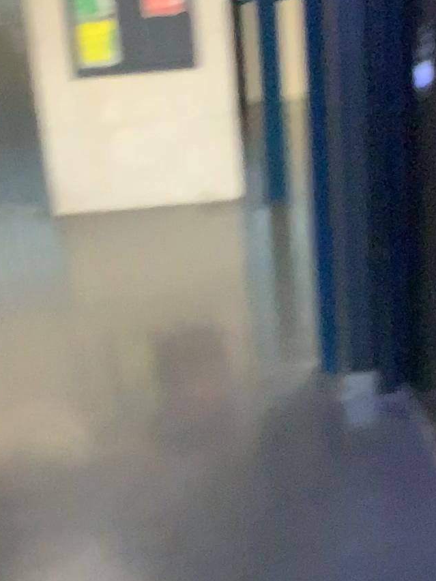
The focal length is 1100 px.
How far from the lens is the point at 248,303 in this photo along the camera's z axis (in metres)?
4.99

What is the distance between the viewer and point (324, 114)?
344 centimetres

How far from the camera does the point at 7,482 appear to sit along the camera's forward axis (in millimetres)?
3348

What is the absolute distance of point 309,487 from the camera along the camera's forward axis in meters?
3.15

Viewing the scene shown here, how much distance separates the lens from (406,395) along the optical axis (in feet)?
12.1

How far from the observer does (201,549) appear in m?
2.84

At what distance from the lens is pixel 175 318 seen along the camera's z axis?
16.1 ft

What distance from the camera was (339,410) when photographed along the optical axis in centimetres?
370

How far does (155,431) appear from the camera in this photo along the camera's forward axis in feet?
12.0
